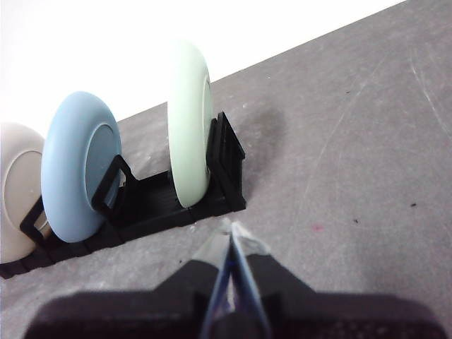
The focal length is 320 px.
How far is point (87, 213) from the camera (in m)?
0.393
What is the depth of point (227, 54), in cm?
73.8
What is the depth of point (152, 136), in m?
0.674
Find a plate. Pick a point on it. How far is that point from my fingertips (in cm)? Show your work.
Where the fingertips would meet: pixel (231, 230), depth ≈ 13.4 cm
Plate: pixel (82, 145), depth ≈ 36.4 cm
Ahead = object depth − fingertip depth = 36.4 − 13.4 = 23.0 cm
Right of the fingertips ≈ -17.0 cm
Down from the fingertips ≈ -5.3 cm
Distance = √(ahead² + right² + down²) = √(23.0² + (-17.0)² + (-5.3)²) = 29.1 cm
